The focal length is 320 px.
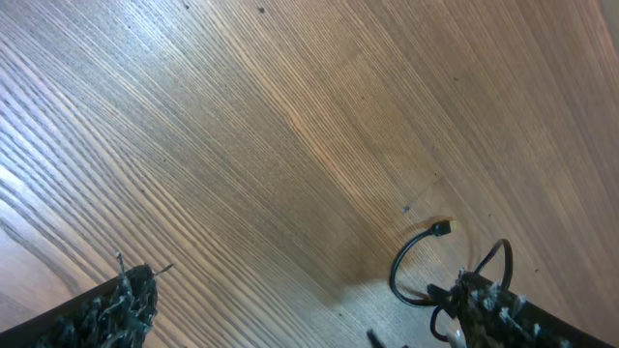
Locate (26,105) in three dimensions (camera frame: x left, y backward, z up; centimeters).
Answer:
(21.7, -23.7, 5.3)

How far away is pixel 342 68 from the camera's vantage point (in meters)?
0.30

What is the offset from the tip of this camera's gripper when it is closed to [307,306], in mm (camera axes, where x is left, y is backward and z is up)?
(2, -239, -107)

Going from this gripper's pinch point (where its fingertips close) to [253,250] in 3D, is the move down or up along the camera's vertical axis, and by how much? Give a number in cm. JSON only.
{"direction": "down", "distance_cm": 4.1}

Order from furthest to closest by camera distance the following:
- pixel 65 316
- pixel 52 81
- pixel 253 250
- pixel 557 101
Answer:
pixel 557 101 > pixel 253 250 > pixel 52 81 > pixel 65 316

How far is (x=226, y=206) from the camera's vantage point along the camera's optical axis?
29.2 cm

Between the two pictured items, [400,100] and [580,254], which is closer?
[400,100]

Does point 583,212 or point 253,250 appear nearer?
point 253,250

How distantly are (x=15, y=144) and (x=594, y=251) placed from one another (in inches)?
26.87

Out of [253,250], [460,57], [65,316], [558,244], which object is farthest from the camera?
[558,244]

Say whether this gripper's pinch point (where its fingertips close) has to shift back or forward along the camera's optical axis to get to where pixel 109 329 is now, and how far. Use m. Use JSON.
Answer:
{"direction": "back", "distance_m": 0.020}

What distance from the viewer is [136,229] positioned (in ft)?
0.90

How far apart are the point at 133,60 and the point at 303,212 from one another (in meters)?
0.20

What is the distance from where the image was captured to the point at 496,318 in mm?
76

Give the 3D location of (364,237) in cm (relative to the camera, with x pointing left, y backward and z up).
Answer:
(-5.8, -33.8, -6.7)

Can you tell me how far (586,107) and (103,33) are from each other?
0.54 meters

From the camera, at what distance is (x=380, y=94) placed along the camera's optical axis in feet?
1.03

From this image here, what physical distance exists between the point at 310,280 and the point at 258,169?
0.13 metres

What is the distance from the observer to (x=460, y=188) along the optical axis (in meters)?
0.36

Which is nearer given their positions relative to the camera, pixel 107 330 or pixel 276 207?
pixel 107 330

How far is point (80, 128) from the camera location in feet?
0.82

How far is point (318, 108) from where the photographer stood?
11.81 inches

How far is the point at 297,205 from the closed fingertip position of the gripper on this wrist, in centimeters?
21.6

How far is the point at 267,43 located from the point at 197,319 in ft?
0.88

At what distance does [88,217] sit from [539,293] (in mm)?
548

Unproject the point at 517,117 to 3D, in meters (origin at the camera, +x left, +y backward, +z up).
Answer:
(-0.246, -0.368, 0.068)

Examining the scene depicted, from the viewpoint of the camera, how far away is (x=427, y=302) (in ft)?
1.24
